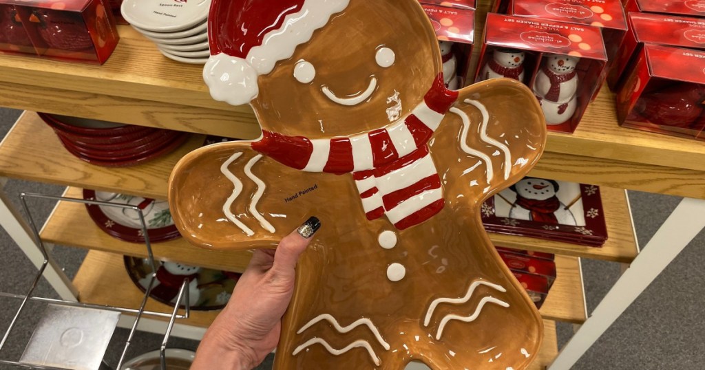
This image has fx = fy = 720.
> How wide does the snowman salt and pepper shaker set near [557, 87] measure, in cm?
roughly 5.1 centimeters
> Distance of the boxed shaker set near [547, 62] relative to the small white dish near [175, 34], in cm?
roughly 42.5 centimeters
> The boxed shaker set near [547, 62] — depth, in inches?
roughly 32.6 inches
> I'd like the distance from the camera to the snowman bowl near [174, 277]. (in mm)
roughly 1389 millimeters
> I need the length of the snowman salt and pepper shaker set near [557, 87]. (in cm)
roughly 8.0 centimeters
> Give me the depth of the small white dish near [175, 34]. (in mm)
roughly 815 millimeters
